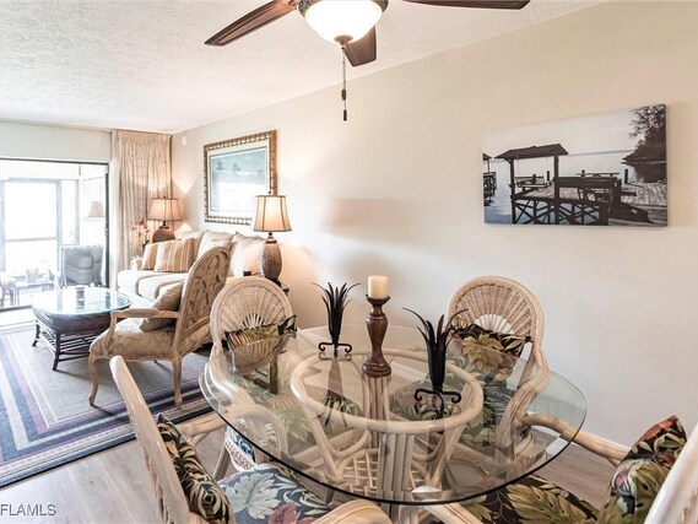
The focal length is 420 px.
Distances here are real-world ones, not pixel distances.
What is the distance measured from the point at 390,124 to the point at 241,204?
8.00ft

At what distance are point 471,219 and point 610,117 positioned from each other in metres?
0.97

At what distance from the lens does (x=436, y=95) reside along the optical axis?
9.75ft

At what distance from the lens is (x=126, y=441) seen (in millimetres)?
2514

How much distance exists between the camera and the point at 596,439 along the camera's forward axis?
134 centimetres

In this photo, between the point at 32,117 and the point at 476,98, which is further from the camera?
the point at 32,117

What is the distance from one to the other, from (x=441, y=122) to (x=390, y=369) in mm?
1866

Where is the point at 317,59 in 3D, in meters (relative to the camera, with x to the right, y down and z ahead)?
(-0.23, -1.46, 3.08)

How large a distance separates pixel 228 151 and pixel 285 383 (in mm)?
3995

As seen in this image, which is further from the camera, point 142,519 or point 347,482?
point 142,519

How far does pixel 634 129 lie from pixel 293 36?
201 cm

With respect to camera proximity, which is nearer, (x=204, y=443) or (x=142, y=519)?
(x=142, y=519)

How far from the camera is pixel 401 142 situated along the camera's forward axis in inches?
127

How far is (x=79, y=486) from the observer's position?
2.12 m

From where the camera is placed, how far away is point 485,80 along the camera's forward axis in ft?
8.83

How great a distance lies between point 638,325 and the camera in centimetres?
216

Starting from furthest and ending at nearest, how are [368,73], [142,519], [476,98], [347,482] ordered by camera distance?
1. [368,73]
2. [476,98]
3. [142,519]
4. [347,482]

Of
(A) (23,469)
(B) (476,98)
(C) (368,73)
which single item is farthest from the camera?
(C) (368,73)

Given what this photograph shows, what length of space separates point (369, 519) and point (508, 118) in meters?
2.35

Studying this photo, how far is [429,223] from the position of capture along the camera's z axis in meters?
3.08

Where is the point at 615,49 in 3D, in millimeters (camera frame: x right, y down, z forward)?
(1377, -1097, 2152)

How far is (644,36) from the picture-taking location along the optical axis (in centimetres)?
206

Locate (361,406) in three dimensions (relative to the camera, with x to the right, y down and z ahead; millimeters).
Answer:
(48, 558, 1638)
